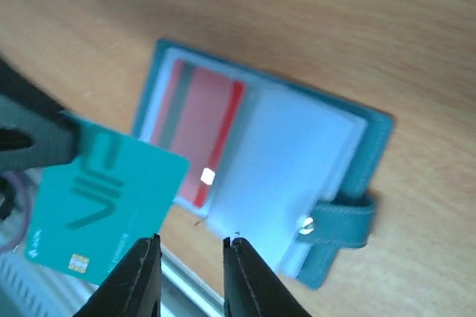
Q1. If someone denied that the teal card at (109,205) is nearer the camera than the red card at (202,123), would they be wrong or right?
A1. wrong

Q2. The teal card at (109,205) gets reached by a sideways scan starting at the image centre if the scan goes which way, right or left?
A2. left

Q3. If a radar at the camera scanned the scene, which of the red card at (202,123) or the teal card at (109,205) would give the shorter echo delay?
A3. the teal card

Q4. If the picture were reflected across its vertical centre line, is the red card at (202,123) then to the left or right of the teal card at (109,205)?
A4. left

